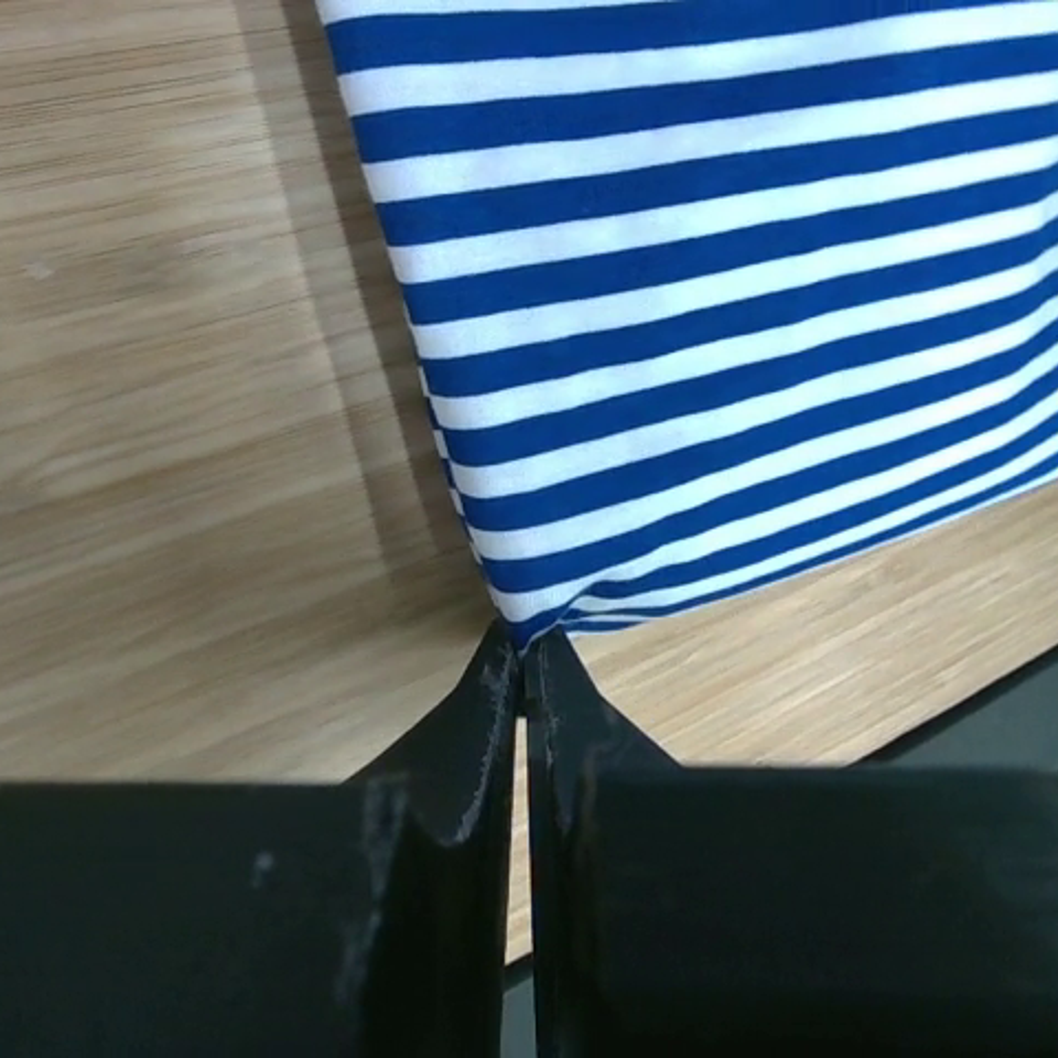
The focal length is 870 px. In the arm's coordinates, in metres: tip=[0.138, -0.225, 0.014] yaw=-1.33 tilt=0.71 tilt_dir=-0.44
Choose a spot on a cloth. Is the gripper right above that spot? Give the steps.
Cloth: pixel (776, 285)
Going straight down, the gripper lands at: (511, 626)
Offset right in the image ≈ 0.037 m
Offset up in the image ≈ 0.059 m
Image right, in the arm's axes = (cos(yaw), sin(yaw)) = (cos(-1.33), sin(-1.33)) = (0.238, -0.971)
Image up, in the arm's axes = (-sin(yaw), cos(yaw)) = (0.971, 0.238)
Move = offset right * image right + offset up * image up = 0.037 * (0.238, -0.971) + 0.059 * (0.971, 0.238) = (0.066, -0.022) m
Goal = tip + move = (0.138, -0.225) + (0.066, -0.022) = (0.204, -0.247) m
Length of the move = sqrt(0.066^2 + (-0.022)^2) = 0.070 m
Lined up (within 0.02 m)? 0.070 >= 0.02, so no
